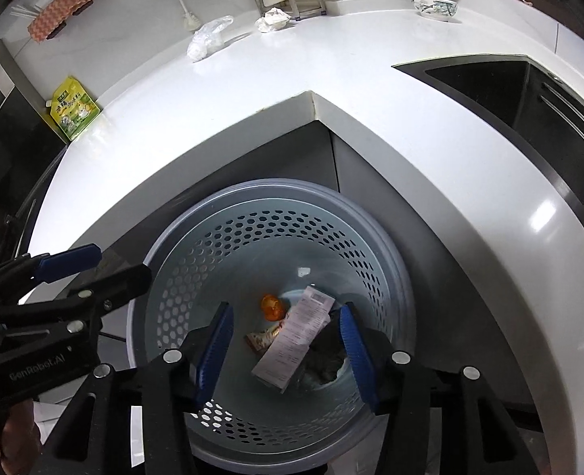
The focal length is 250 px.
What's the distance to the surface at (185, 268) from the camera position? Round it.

The distance between the lens and the surface at (185, 268) is 27 centimeters.

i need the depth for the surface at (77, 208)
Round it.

Along the camera's viewing axis, the surface at (77, 208) is 21 centimeters out.

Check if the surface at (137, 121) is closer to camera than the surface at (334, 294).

Yes.

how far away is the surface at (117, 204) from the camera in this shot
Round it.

From where the picture was taken, the surface at (117, 204) is about 19 centimeters away.

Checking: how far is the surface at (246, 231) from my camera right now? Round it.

The depth of the surface at (246, 231) is 29 centimeters.

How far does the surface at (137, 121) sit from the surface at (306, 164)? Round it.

As the crow flies, the surface at (306, 164) to the surface at (137, 121) is 26 centimeters.

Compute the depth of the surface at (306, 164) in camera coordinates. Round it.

As far as I can tell, the surface at (306, 164) is 28 centimeters from the camera.

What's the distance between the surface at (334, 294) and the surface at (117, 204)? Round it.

The estimated distance from the surface at (117, 204) to the surface at (334, 294) is 33 centimeters.

